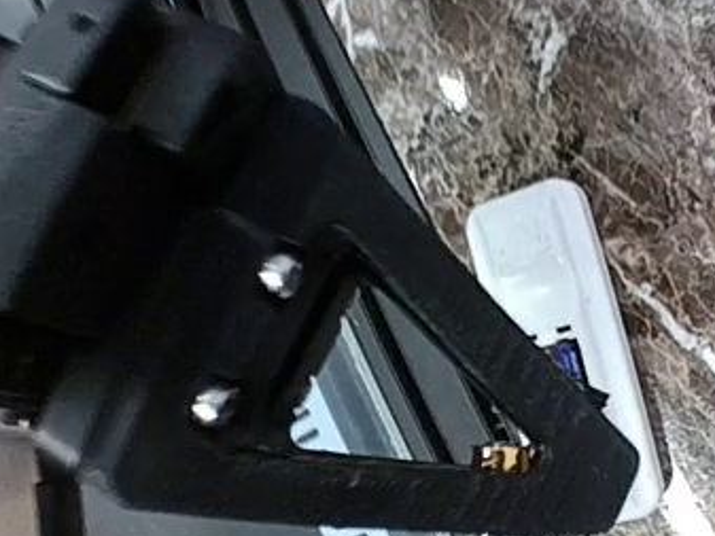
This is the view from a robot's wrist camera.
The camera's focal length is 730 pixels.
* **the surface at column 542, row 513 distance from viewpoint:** 4.1 inches
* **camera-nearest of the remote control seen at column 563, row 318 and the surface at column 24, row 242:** the surface at column 24, row 242
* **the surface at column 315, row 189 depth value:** 4.1 inches
